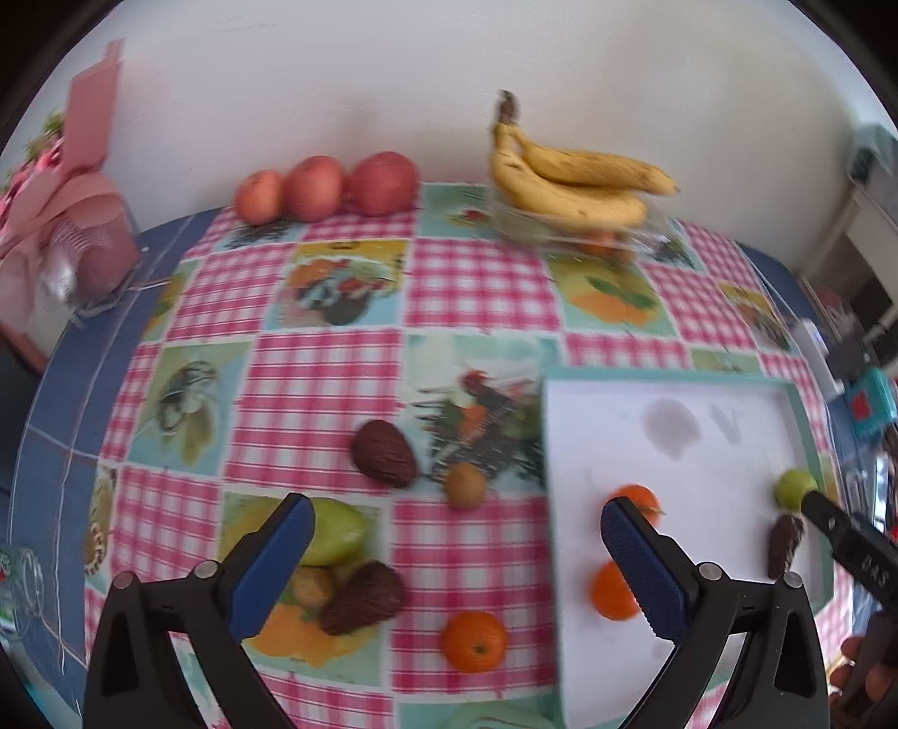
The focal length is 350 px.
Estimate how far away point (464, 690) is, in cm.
14.1
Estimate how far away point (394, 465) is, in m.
0.184
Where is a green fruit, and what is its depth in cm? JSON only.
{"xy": [341, 527], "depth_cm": 15.9}
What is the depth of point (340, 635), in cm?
14.4
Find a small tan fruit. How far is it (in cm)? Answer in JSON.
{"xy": [313, 588], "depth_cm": 15.0}
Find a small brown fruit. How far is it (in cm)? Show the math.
Pixel: (466, 481)
Edge pixels: (465, 462), (465, 508)
Span in the image = 508 - 462 = 46 px
True span ≈ 2.6 cm
Depth = focal length * true span / span in the image = 350 * 2.6 / 46 = 19.8 cm
